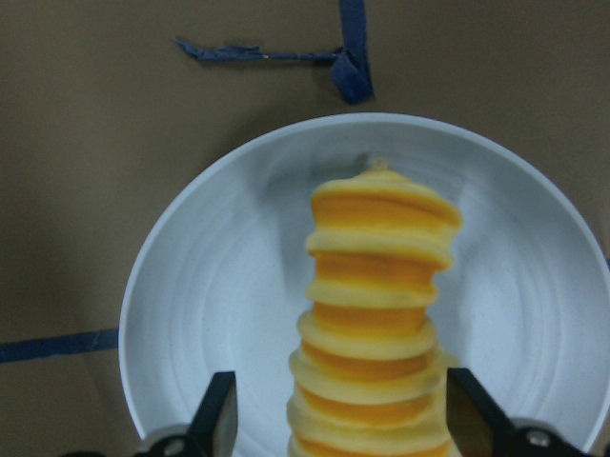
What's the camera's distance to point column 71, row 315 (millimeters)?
208 mm
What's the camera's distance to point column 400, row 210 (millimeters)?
150 mm
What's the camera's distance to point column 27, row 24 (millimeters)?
180 mm
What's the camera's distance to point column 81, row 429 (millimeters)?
221 mm
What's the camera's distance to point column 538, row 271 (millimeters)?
186 mm
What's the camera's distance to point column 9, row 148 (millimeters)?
191 mm
